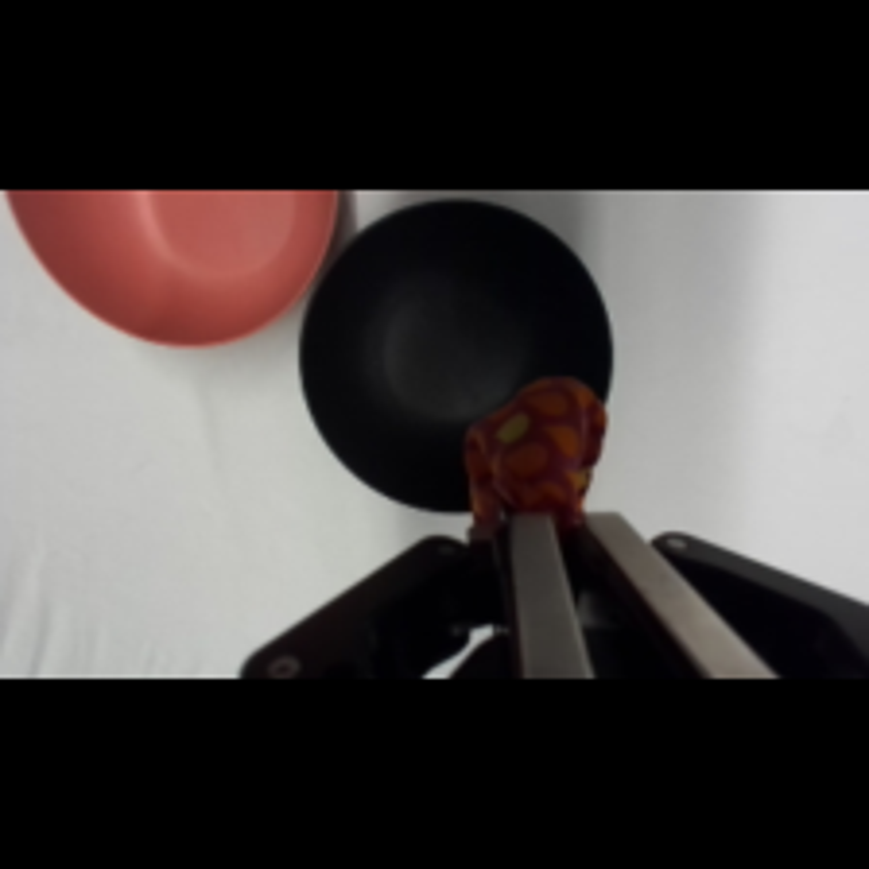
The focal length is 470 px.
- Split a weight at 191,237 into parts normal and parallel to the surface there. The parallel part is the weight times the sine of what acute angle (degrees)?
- 1°
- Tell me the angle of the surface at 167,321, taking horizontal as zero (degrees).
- 65°
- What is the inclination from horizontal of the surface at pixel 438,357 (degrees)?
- 1°
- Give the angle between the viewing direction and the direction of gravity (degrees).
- 15°
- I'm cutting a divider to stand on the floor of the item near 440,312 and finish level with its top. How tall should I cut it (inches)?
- 2.2 in
